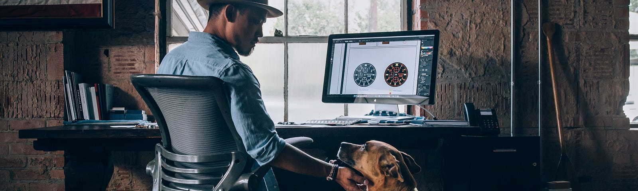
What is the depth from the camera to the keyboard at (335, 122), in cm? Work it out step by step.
Opposite edges: (304, 122), (357, 121)
Actual size across the line of sight ≈ 27.4 cm
Size in pixels = √((357 - 304)² + (122 - 121)²) = 53 px
Focal length ≈ 390 px
Distance from the camera = focal length × actual size / size in pixels = 390 × 27.4 / 53 = 201.6 cm
